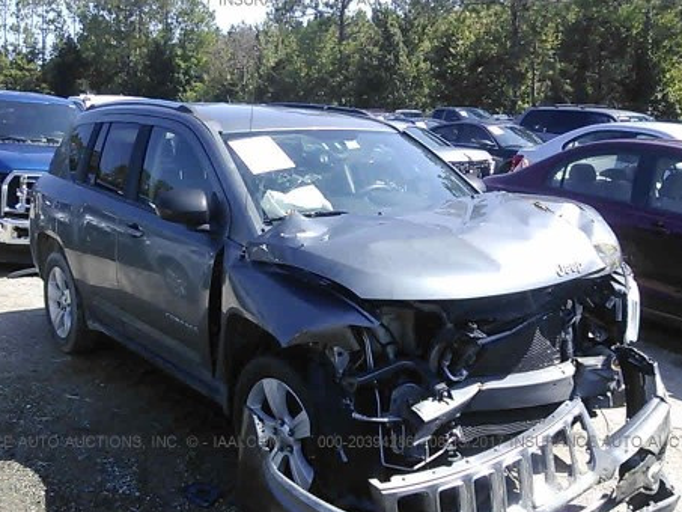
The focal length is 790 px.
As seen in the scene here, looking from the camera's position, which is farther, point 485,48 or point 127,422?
point 485,48

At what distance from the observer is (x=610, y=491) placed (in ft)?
10.4

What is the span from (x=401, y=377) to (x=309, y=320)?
0.42 m

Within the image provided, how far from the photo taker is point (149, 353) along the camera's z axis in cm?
479

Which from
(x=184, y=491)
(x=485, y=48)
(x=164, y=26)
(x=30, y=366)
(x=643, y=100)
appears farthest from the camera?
(x=164, y=26)

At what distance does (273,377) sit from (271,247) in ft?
1.86

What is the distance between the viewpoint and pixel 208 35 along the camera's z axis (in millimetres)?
56141

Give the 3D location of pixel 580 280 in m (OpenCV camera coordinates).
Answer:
(1.04, 0.11, 3.50)

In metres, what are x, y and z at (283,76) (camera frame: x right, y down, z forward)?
(-3.36, -10.52, 46.19)

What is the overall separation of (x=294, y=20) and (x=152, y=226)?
49.5 meters

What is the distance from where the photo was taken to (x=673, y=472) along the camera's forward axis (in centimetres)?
433

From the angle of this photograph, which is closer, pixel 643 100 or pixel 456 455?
pixel 456 455

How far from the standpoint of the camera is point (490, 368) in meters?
3.27

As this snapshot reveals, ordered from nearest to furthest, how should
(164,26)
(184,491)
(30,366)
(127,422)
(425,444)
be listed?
1. (425,444)
2. (184,491)
3. (127,422)
4. (30,366)
5. (164,26)

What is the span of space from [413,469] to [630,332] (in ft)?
5.01

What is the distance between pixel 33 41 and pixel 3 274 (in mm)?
71065

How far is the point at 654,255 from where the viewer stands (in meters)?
6.35

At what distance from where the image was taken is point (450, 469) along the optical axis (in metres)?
2.76

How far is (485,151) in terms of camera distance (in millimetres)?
16367

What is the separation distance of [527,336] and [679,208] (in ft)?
11.9

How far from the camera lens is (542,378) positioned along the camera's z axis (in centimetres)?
333

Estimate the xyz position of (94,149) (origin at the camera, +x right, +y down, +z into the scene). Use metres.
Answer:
(-1.76, -0.76, 5.56)

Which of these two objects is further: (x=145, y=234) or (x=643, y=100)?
(x=643, y=100)
